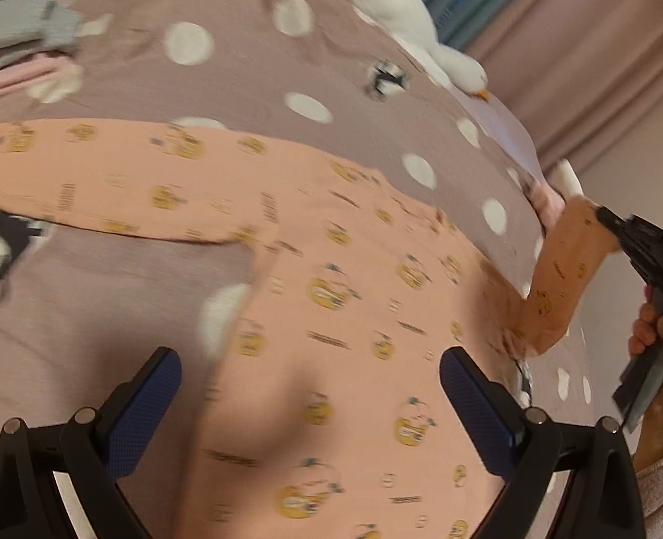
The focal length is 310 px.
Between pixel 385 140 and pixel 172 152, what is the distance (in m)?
0.33

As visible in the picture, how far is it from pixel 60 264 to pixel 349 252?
26.3cm

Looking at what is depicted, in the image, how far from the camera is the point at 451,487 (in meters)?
0.24

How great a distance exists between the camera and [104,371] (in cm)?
15.3

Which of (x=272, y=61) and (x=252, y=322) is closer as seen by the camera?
(x=252, y=322)

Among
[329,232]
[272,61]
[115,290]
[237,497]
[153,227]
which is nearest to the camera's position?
[237,497]

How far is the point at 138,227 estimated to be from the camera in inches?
8.19

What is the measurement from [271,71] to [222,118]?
145 mm

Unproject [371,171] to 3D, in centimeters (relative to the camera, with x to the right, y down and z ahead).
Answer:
(5.6, -13.2, 40.2)

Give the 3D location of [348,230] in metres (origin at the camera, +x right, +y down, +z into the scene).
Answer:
(0.018, -0.041, 0.325)

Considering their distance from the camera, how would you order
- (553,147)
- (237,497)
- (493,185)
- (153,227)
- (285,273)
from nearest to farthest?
(237,497)
(153,227)
(285,273)
(493,185)
(553,147)

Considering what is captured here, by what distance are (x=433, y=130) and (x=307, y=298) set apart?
0.41 metres

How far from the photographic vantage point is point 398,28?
0.51 m

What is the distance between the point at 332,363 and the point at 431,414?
12.3 centimetres

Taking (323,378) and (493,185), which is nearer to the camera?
(323,378)

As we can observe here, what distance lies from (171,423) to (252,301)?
111 mm

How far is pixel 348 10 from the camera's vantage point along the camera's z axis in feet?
1.34

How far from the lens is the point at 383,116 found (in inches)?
18.18

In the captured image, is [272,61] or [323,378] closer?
[323,378]

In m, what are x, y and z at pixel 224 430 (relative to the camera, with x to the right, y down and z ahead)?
(-0.070, 0.108, 0.177)

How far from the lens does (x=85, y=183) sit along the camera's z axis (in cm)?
19.3

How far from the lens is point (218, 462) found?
164 mm

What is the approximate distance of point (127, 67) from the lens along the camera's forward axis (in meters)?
0.25
